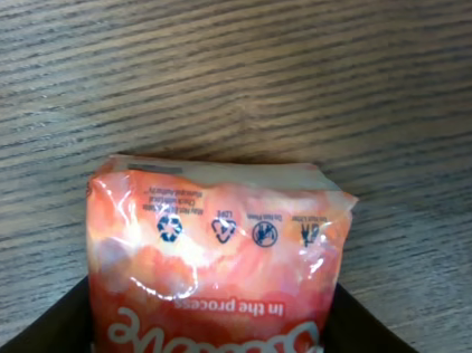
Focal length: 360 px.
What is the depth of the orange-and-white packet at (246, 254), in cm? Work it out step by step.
Real size ≈ 4.8 cm
Edges: (88, 254), (340, 254)
Size in the image = 340 - 88 = 252 px
Depth = focal length × real size / size in the image = 360 × 4.8 / 252 = 6.9 cm
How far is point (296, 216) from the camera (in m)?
0.067
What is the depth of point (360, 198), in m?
0.100
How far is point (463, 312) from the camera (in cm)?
11.1
